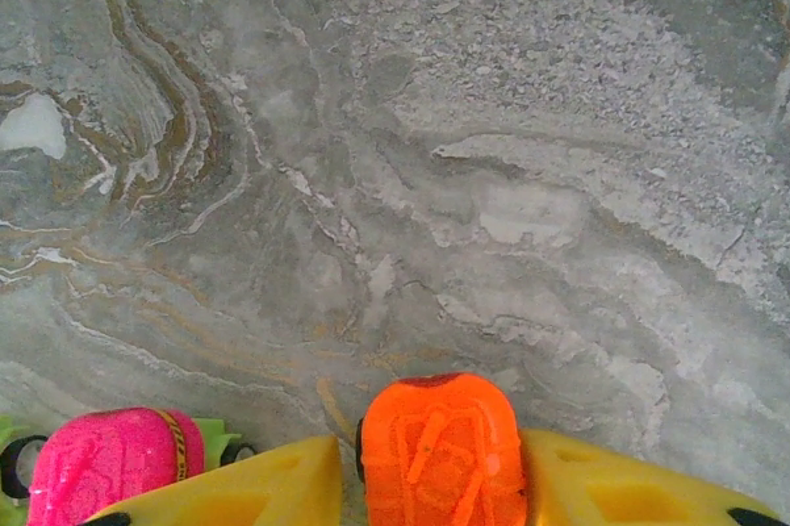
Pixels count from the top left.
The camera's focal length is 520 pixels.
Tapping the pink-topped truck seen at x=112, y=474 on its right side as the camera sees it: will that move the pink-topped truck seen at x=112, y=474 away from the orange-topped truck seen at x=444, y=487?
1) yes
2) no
1
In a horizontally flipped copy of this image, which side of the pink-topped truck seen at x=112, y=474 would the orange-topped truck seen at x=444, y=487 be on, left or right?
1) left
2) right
1
